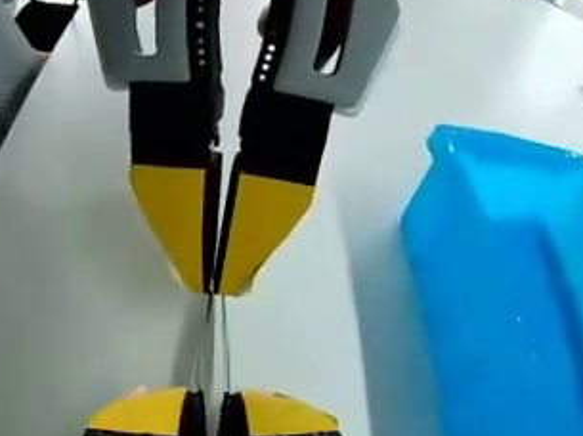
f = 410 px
I need to know: is the spot at pixel 169,326 over 77 millimeters from the camera? Yes or no? -> yes
How far are the spot at pixel 29,224 and the spot at pixel 52,356 from each other? Roughly is fine. Reply in plain English. -> The Euclidean distance from the spot at pixel 29,224 to the spot at pixel 52,356 measures 62 millimeters.
Which object, the spot at pixel 375,280 or the spot at pixel 77,396, has more distance to the camera? Reply in plain English. -> Comparing the spot at pixel 375,280 with the spot at pixel 77,396, the object at greater depth is the spot at pixel 375,280.
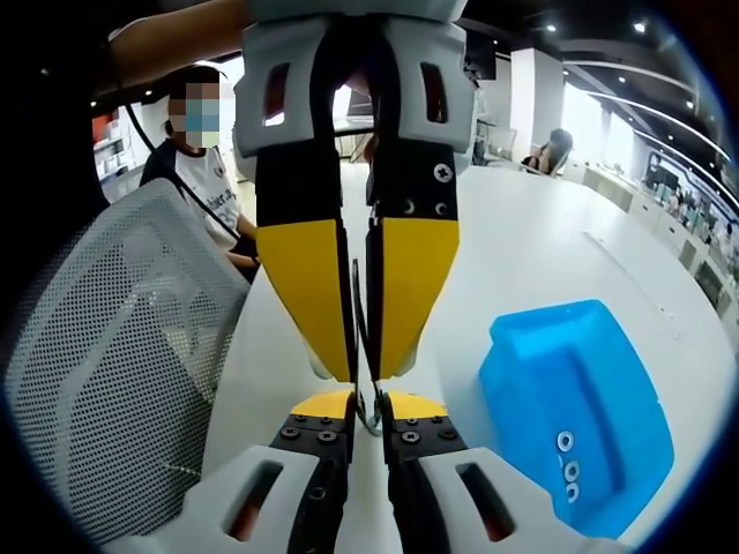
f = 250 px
I need to know: is the spot at pixel 325,221 over 100 millimeters from the camera? Yes or no? -> no
How far are the spot at pixel 325,221 and the spot at pixel 565,221 from each other? Roughly is fine. Reply in plain English. -> The Euclidean distance from the spot at pixel 325,221 to the spot at pixel 565,221 measures 537 millimeters.
Which object, the spot at pixel 418,397 or the spot at pixel 543,407, has more distance to the camera? Reply in plain English. -> Comparing the spot at pixel 418,397 with the spot at pixel 543,407, the object at greater depth is the spot at pixel 543,407.
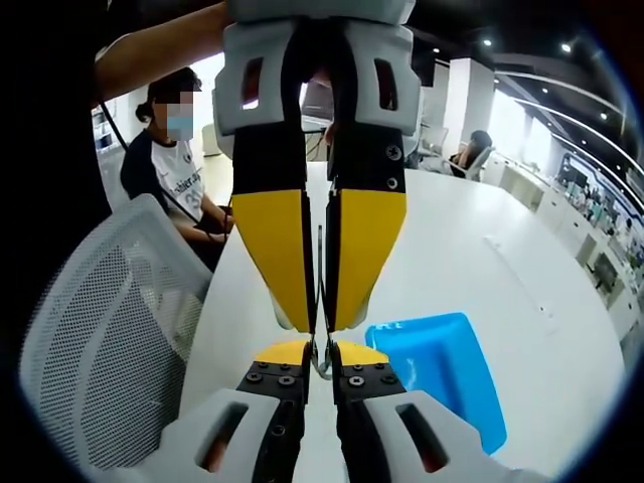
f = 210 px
I need to know: is the spot at pixel 170,307 over 500 millimeters from the camera? Yes or no? -> no
How far are the spot at pixel 198,141 and the spot at pixel 319,168 from each other? Roughly is fine. Reply in plain English. -> The Euclidean distance from the spot at pixel 198,141 to the spot at pixel 319,168 measures 3533 millimeters.
Which object, the spot at pixel 198,141 or the spot at pixel 447,373, has more distance to the camera? Reply in plain English. -> Comparing the spot at pixel 198,141 with the spot at pixel 447,373, the object at greater depth is the spot at pixel 198,141.
